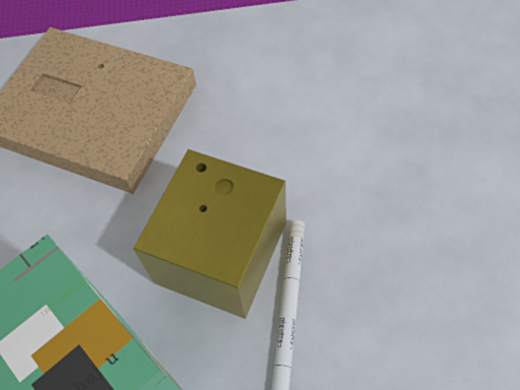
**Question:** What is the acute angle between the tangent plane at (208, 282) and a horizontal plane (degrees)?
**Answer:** 90

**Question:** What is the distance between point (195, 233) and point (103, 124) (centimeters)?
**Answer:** 13.1

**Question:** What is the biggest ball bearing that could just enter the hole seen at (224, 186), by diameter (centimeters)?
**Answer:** 1.1

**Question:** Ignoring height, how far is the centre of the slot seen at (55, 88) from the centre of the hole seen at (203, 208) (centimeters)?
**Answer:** 16.7

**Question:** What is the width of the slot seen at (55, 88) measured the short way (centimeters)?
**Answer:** 1.7

